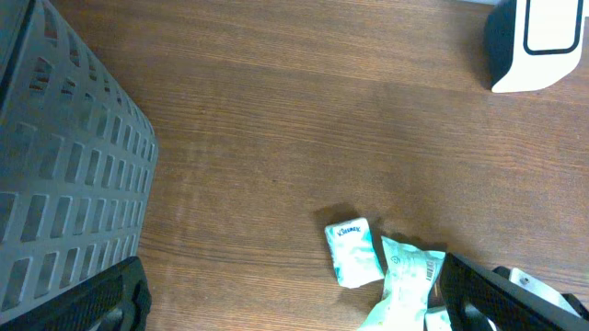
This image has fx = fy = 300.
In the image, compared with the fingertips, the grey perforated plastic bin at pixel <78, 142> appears higher.
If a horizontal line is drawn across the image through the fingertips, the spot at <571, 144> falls above it.
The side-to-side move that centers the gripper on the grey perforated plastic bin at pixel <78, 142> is 6 inches to the left.
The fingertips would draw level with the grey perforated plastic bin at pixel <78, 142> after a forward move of 5 inches.
